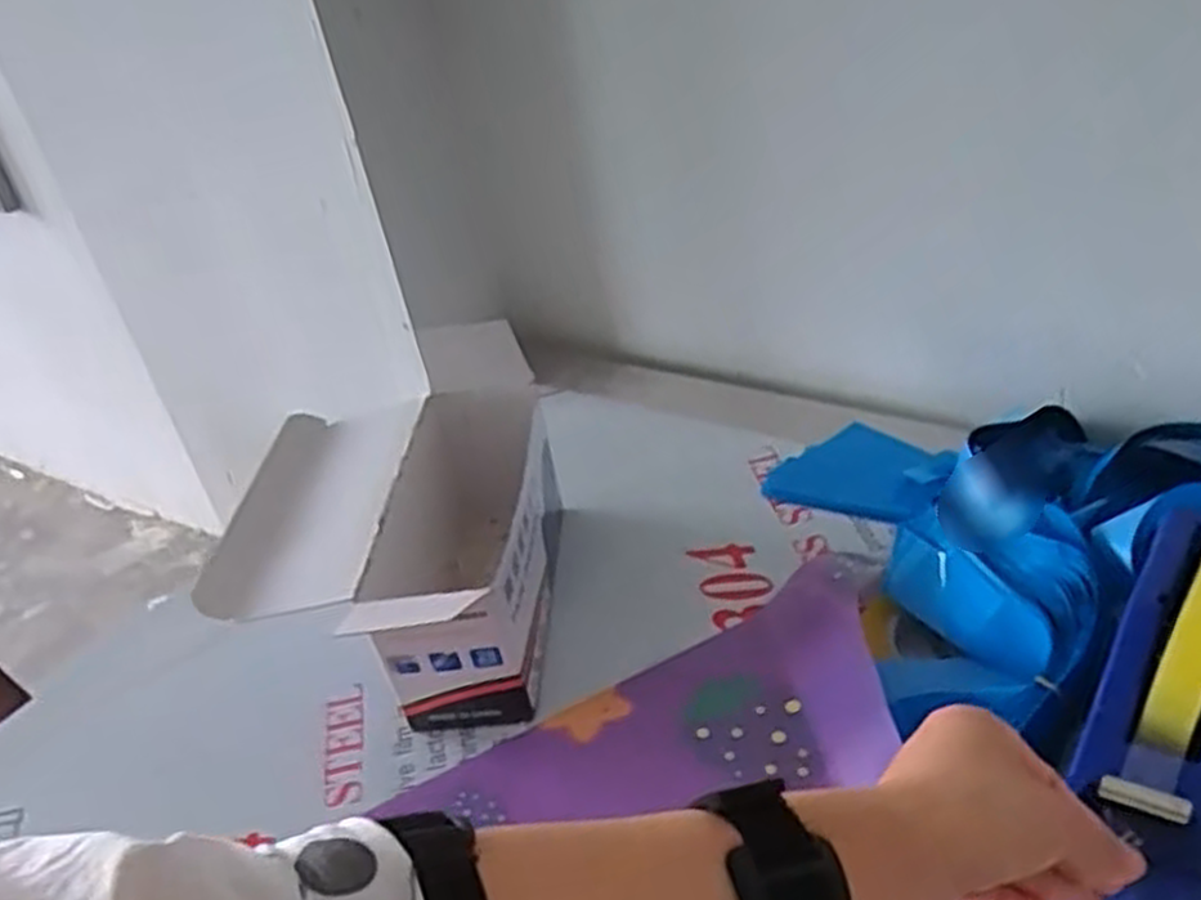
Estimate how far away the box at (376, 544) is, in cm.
62.8
